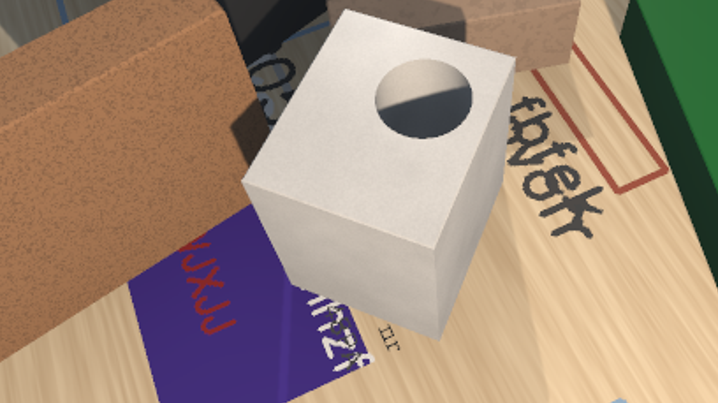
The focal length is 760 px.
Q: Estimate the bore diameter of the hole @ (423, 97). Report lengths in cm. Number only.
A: 2.9
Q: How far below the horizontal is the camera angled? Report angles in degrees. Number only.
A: 61
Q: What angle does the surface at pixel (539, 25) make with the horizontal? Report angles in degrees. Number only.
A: 90
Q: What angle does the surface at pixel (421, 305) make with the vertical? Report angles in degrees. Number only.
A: 0
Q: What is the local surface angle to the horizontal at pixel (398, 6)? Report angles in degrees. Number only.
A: 0
